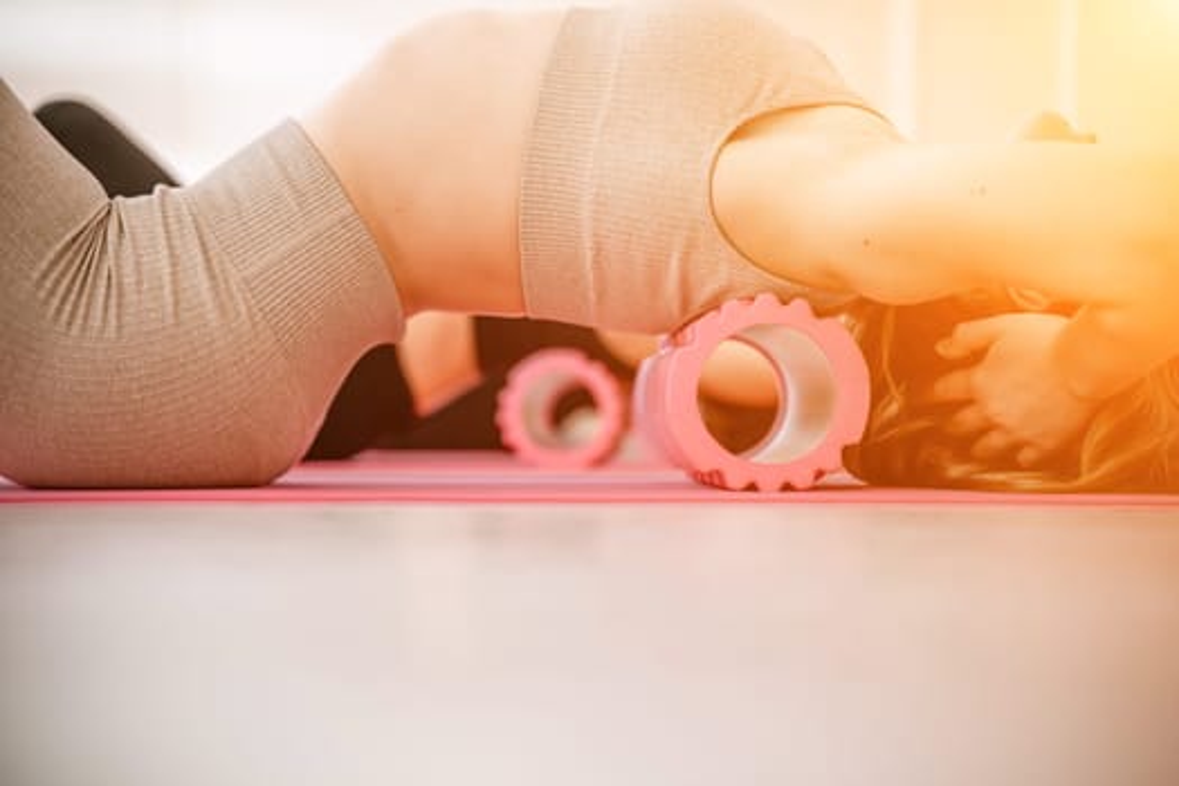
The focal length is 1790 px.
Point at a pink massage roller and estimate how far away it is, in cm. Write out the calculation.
Position in the image: (802, 396)
Edges: (634, 407), (867, 387)
Apparent size = sqrt((867 - 634)^2 + (407 - 387)^2) = 234 px
Real size ≈ 17.0 cm
Depth = focal length * real size / apparent size = 1790 * 17.0 / 234 = 130.0 cm
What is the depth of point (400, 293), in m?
1.305
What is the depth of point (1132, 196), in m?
1.097
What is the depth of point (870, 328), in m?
1.340
